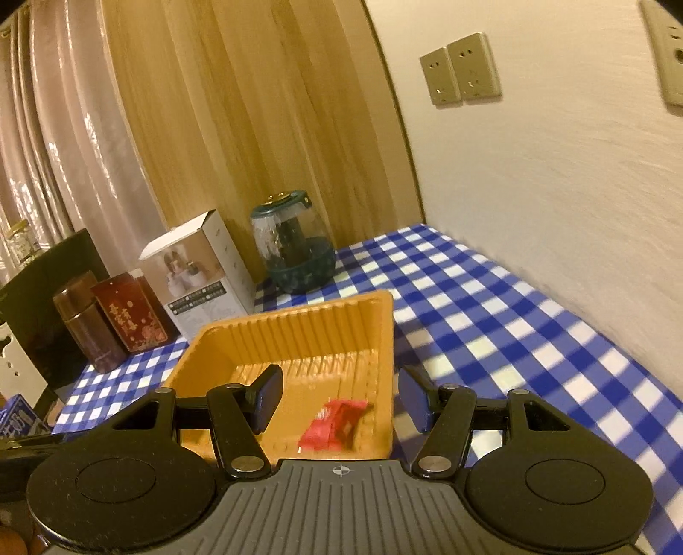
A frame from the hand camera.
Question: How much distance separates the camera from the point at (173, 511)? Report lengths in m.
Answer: 0.040 m

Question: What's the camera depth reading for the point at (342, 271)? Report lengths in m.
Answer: 0.591 m

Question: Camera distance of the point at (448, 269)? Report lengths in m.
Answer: 0.492 m

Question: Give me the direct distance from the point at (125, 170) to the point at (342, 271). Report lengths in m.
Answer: 1.315 m

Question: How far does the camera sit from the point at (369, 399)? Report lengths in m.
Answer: 0.323 m

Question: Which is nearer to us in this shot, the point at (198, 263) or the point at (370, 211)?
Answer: The point at (198, 263)

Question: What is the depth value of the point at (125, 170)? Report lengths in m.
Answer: 1.186 m

